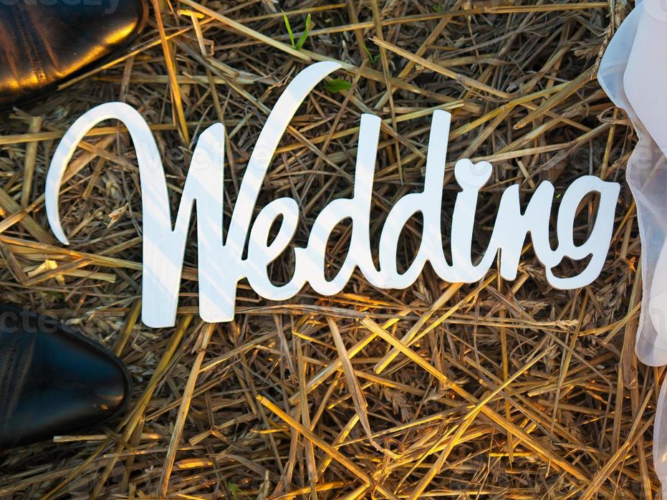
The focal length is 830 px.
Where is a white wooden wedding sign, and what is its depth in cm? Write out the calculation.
Position in the image: (353, 209)
Opposite edges: (46, 205), (610, 230)
Size in pixels = √((610 − 46)² + (230 − 205)²) = 565 px
Actual size ≈ 40.2 cm
Distance = focal length × actual size ÷ size in pixels = 830 × 40.2 ÷ 565 = 59.1 cm
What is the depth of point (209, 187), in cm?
59.2
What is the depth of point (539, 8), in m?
0.618
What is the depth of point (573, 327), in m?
0.614
